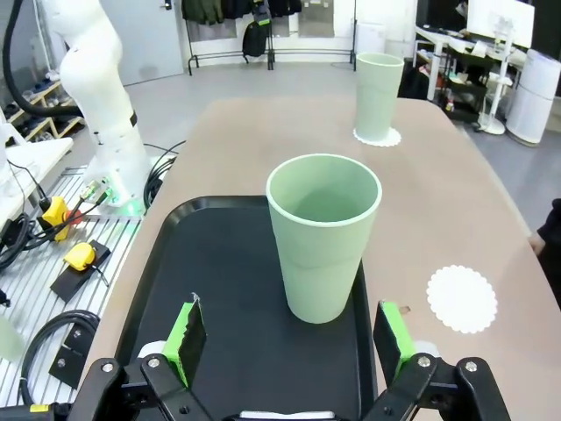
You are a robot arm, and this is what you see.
Set the gripper width for the upright mint cup: how wide is it? (in centimetres) Roughly is fine. Answer in a sentence.
The true width of the upright mint cup is 7 cm.
checking depth order, the tabletop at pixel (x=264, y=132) or the bare coaster nearer the camera? Answer in a sentence.
When the tabletop and the bare coaster are compared by distance to the camera, the closer is the bare coaster.
What distance separates the upright mint cup at pixel (x=324, y=238) from the tabletop? (in centimetres) Roughly is fine. Answer in a sentence.
The segment joining the upright mint cup and the tabletop has a length of 46 cm.
From this vantage point, how far off is the upright mint cup? (in centimetres) Roughly is fine. Answer in a sentence.
The z-distance from the camera to the upright mint cup is 21 cm.
